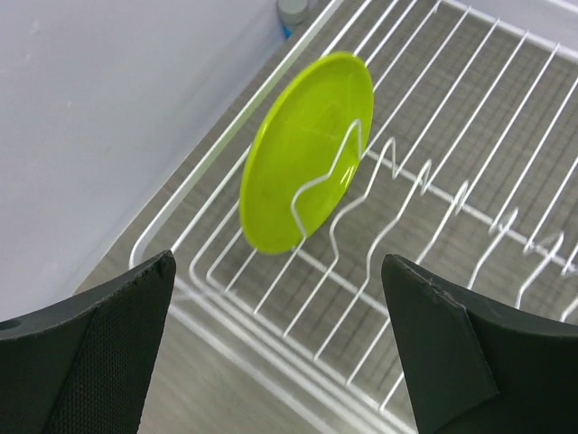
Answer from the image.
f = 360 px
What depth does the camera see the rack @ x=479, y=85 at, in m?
Roughly 0.342 meters.
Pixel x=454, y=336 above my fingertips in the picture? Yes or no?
No.
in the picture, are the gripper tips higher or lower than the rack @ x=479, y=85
Lower.
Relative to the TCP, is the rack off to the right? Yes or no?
Yes.
